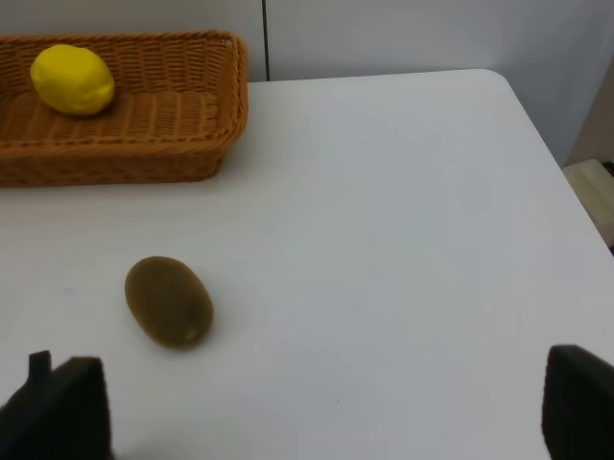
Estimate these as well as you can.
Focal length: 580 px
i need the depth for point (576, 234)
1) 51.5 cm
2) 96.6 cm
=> 1
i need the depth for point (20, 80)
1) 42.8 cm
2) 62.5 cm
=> 2
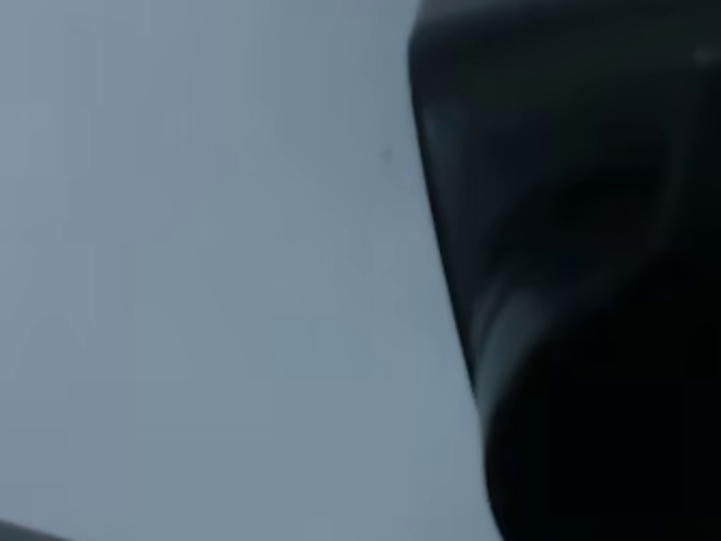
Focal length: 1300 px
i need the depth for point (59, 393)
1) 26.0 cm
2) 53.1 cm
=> 1
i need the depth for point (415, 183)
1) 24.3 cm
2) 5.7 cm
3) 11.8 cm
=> 1
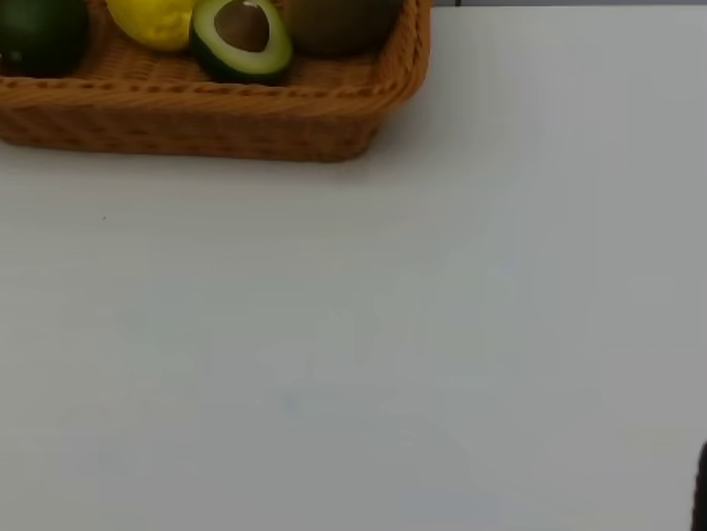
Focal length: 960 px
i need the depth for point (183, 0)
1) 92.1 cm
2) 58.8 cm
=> 2
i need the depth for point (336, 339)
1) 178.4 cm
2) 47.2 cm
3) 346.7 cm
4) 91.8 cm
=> 2
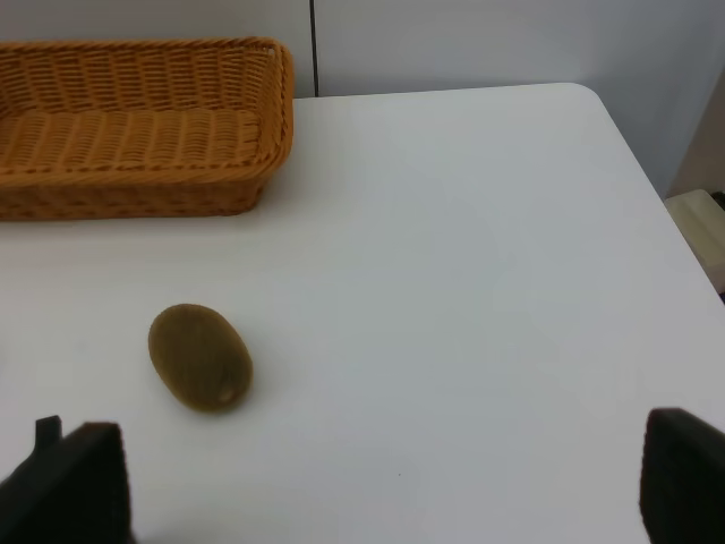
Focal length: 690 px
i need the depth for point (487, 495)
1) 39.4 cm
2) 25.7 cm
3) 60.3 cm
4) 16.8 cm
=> 1
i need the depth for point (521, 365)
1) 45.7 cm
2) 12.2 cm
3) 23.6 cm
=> 1
